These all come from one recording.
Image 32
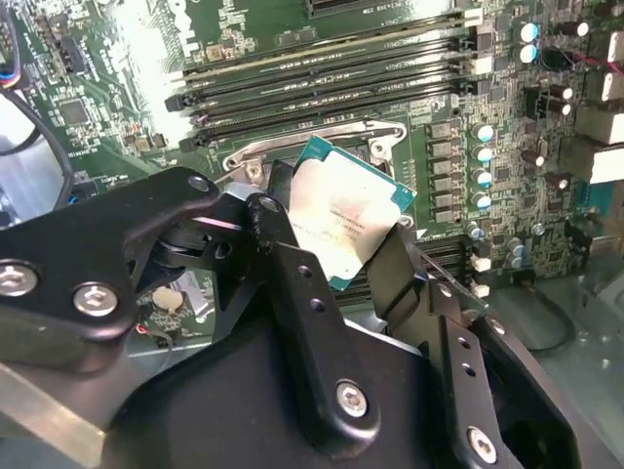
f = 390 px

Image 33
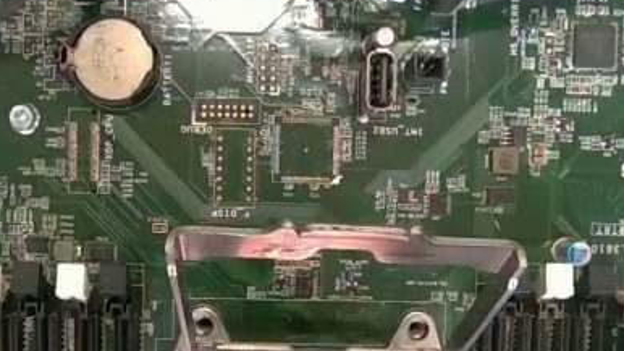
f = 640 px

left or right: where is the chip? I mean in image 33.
right

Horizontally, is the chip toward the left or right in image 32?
left

